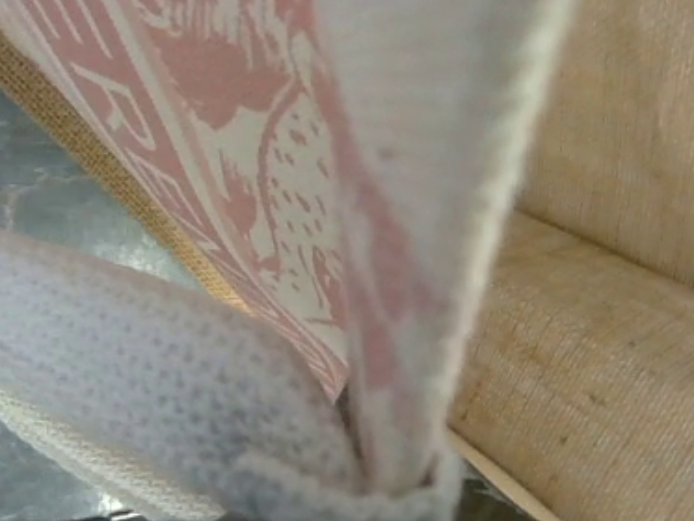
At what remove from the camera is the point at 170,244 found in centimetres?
33.4

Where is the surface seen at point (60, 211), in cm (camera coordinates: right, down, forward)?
(-12.1, -2.1, 31.5)

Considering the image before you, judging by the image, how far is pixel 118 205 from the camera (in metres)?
0.328

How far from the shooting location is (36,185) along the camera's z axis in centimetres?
30.7

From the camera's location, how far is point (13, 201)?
0.304m

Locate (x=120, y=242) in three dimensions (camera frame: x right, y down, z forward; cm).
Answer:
(-10.2, -0.8, 33.3)

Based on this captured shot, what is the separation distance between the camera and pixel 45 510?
360 millimetres

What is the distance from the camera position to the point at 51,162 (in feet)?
1.005

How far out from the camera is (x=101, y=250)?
12.99 inches

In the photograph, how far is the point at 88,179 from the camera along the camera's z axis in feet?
1.039

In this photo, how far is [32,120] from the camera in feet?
0.974
